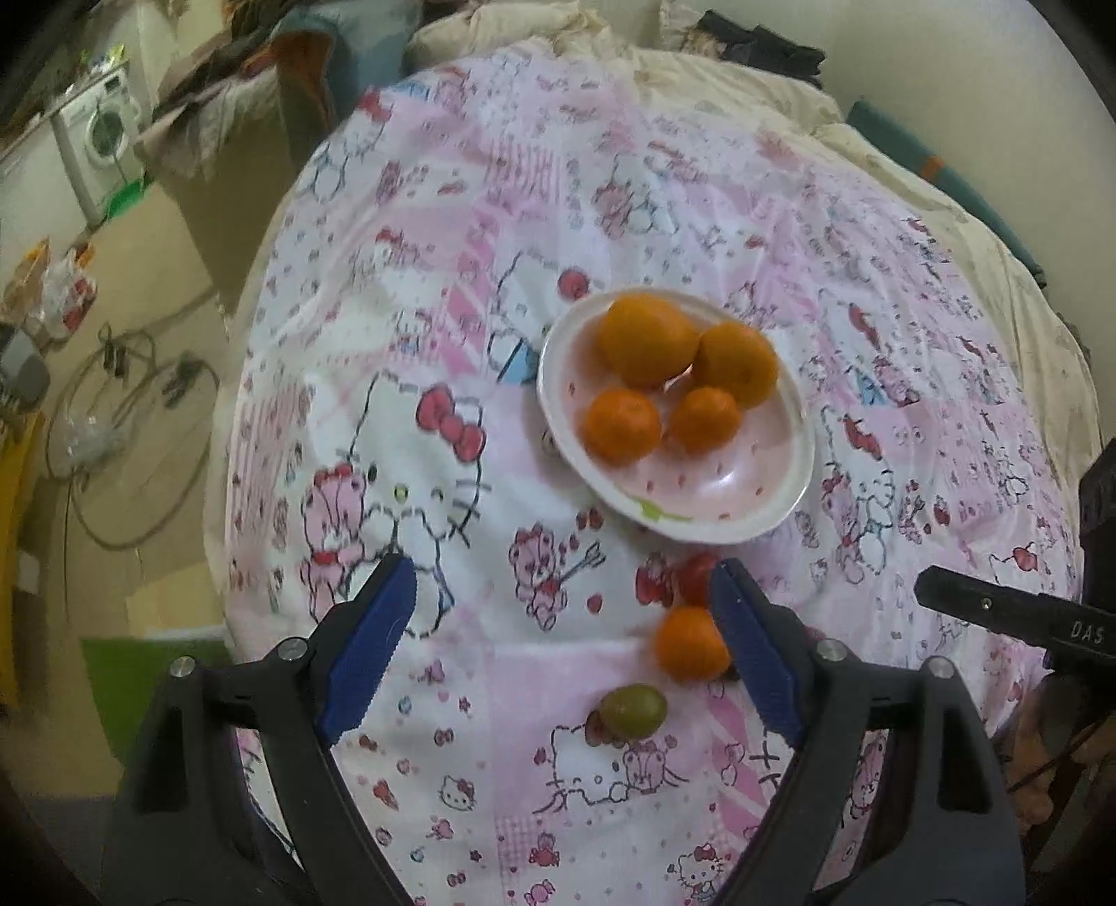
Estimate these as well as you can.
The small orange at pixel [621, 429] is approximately 4.5 centimeters in width.
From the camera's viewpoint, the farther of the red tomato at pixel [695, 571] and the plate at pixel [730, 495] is the plate.
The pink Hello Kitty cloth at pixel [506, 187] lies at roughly 34.3 centimeters from the camera.
